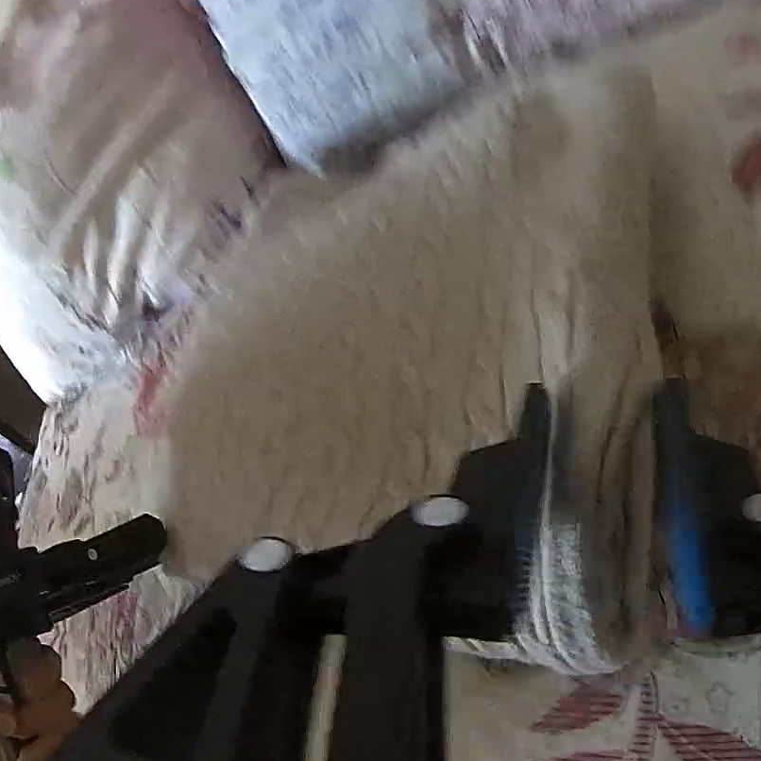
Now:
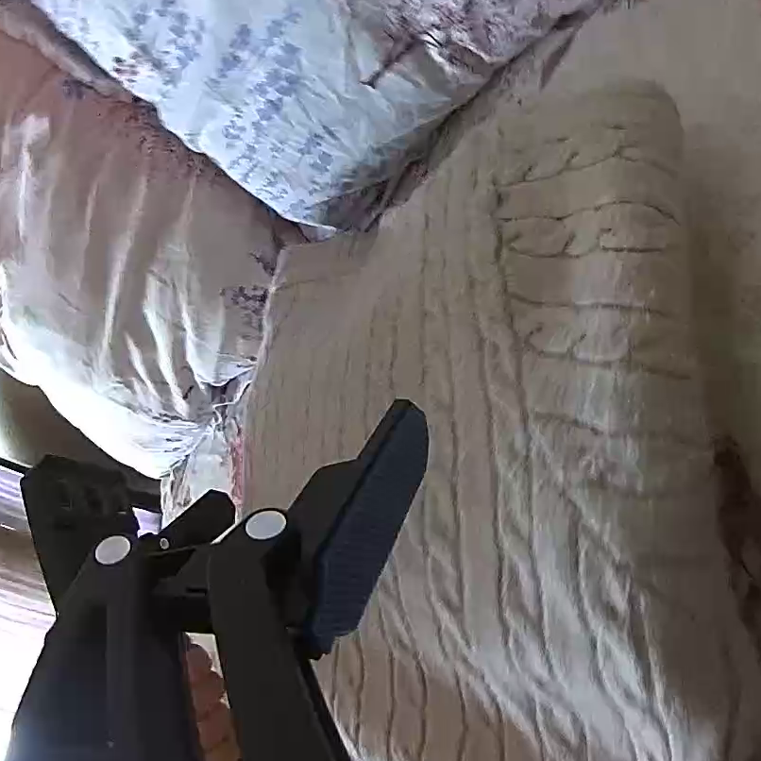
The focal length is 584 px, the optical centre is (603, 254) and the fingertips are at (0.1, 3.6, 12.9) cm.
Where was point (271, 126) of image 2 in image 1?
[316, 60]
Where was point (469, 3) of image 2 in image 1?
[512, 6]
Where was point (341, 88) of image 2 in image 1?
[388, 44]
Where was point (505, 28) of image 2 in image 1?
[529, 36]
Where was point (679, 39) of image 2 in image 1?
[661, 62]
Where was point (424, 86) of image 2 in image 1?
[452, 64]
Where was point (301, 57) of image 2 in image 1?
[370, 7]
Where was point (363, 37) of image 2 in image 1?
[422, 7]
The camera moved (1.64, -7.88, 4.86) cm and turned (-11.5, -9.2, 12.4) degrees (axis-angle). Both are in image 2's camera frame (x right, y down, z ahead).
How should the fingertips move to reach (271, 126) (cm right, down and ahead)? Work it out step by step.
In image 1: (316, 60)
Lens distortion: large, but it has little effect on this depth
Without the rotation = (316, 60) rotated by (11.5, 9.2, -12.4) degrees = (360, -1)
Shift in y = -1 − 126 = -127 px
Pixels from centre = -1 − 254 = -255 px
Depth = (focal length × move down − pixels from centre × move ahead) ÷ shift = (584 × (-7.88) − (-255) × 4.86) ÷ (-127) = (-4601.92 − (-1239.3)) ÷ (-127) = -3362.62 ÷ (-127) = 26.5 cm
Right of the camera ≈ -17.4 cm
Down from the camera ≈ -6.7 cm
From the fingertips = (right, down, depth) − fingertips = (-17.4, -6.7, 26.5) − (0.1, 3.6, 12.9) = (-17.5, -10.3, 13.6) cm
Between the fingers? no
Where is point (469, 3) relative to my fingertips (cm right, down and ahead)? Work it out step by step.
In image 1: (512, 6)
Lens distortion: large, but it has little effect on this depth
Without the rotation = (512, 6) rotated by (11.5, 9.2, -12.4) degrees = (532, -121)
Shift in y = -121 − 3 = -124 px
Pixels from centre = -121 − 254 = -375 px
Depth = (focal length × move down − pixels from centre × move ahead) ÷ shift = (584 × (-7.88) − (-375) × 4.86) ÷ (-124) = (-4601.92 − (-1822.5)) ÷ (-124) = -2779.42 ÷ (-124) = 22.4 cm
Right of the camera ≈ -5.6 cm
Down from the camera ≈ -10.5 cm
From the fingertips = (right, down, depth) − fingertips = (-5.6, -10.5, 22.4) − (0.1, 3.6, 12.9) = (-5.7, -14.1, 9.5) cm
Between the fingers? no
